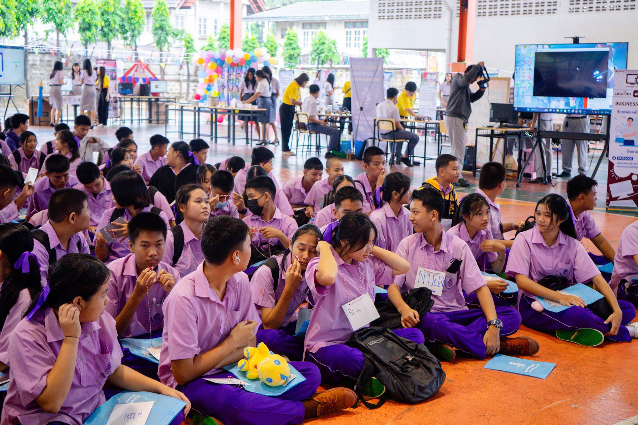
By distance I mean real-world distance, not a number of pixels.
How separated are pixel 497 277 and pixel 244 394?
1.83 m

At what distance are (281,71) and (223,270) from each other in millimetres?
17863

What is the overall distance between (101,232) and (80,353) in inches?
56.0

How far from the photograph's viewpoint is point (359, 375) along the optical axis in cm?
271

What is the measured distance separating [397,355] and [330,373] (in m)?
0.32

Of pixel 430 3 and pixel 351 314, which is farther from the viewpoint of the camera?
pixel 430 3

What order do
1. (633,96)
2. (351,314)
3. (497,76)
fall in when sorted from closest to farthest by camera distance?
(351,314) < (633,96) < (497,76)

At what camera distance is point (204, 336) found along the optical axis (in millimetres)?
2404

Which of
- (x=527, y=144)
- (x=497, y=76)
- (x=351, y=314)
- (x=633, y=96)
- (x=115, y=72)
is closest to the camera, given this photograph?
(x=351, y=314)

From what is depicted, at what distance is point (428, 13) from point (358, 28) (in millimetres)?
20525

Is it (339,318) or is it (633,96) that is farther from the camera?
(633,96)

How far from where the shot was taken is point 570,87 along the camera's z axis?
27.9ft

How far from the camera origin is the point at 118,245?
141 inches

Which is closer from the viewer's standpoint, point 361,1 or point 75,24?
point 75,24

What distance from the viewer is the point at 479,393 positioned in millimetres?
2812

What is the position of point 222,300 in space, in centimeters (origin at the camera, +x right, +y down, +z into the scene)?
(-39, 36, 245)

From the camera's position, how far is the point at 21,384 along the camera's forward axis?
6.41ft

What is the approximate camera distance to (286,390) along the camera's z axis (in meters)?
2.40

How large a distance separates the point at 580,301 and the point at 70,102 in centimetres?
1431

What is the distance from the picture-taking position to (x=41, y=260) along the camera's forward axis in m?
2.92

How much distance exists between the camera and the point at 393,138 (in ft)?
33.6

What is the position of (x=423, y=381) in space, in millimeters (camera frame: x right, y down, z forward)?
(475, 766, 2725)

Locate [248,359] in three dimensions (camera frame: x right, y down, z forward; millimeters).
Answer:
(-287, 601, 2455)
